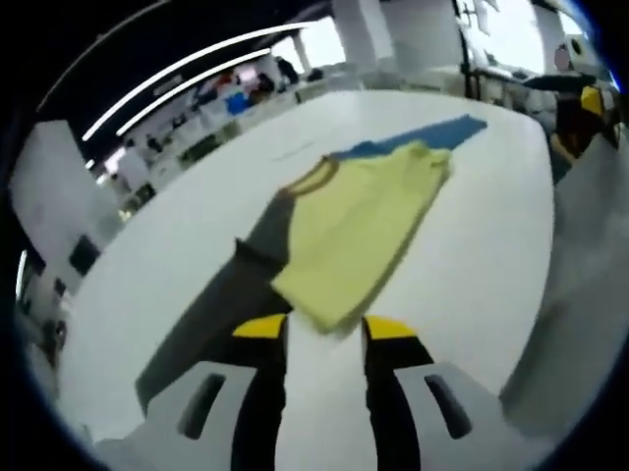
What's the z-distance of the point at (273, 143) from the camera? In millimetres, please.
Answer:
623 millimetres
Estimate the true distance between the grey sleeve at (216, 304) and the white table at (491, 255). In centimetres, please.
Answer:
34.1 centimetres
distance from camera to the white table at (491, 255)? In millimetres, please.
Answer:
177 millimetres
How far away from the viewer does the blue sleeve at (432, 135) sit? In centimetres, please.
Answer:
39.1 centimetres
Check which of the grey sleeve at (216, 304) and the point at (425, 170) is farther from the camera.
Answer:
the point at (425, 170)
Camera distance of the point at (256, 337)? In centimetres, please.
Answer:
8.1 centimetres
